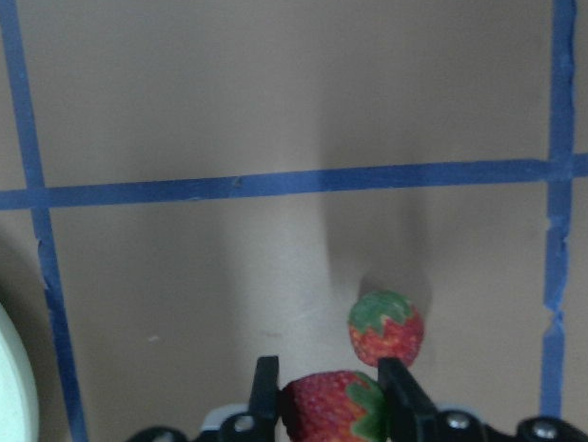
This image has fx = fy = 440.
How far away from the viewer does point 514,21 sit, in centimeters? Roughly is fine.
17cm
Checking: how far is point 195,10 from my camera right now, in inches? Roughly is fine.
7in
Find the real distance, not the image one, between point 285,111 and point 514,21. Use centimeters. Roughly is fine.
10cm
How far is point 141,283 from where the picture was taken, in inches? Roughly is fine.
8in
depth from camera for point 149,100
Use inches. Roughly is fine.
8in
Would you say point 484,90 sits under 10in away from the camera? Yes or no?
Yes
